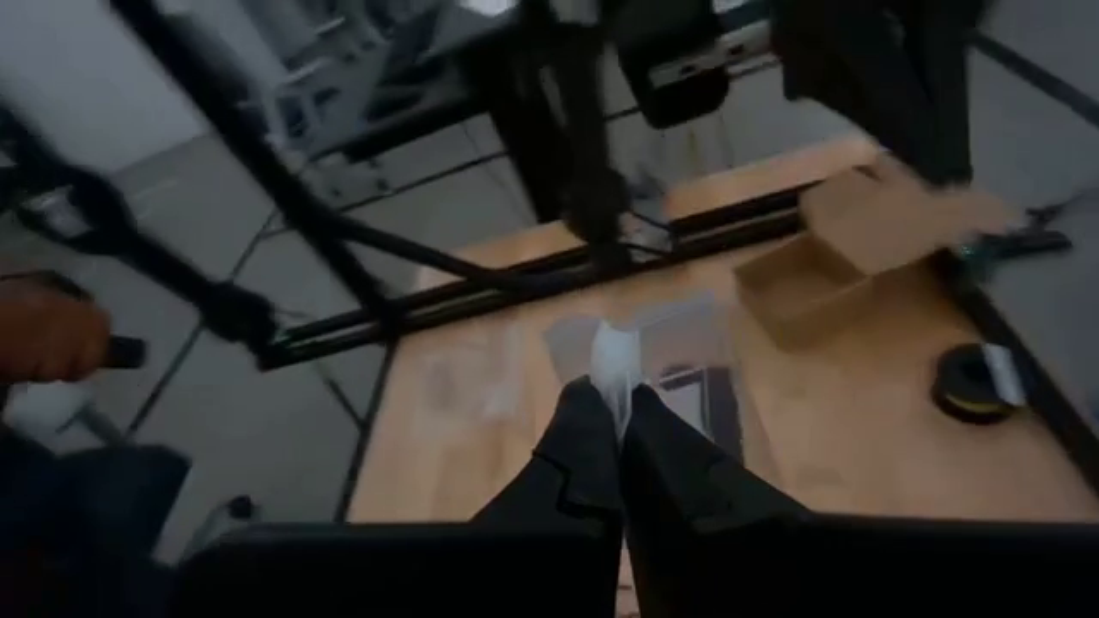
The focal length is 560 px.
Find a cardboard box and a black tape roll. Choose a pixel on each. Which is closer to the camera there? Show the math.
Cardboard box: at (883, 222), depth ≈ 60.4 cm
Black tape roll: at (967, 397), depth ≈ 47.9 cm
Depths: 47.9 < 60.4
Answer: black tape roll
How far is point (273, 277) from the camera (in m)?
2.847
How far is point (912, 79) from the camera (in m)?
0.184
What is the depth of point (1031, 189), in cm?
151.0
